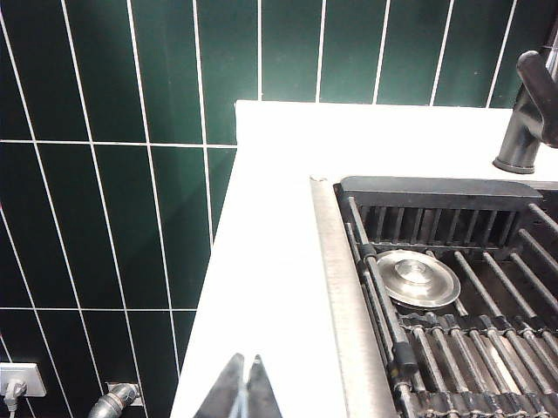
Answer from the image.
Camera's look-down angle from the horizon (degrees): 28°
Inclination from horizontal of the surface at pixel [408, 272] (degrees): 5°
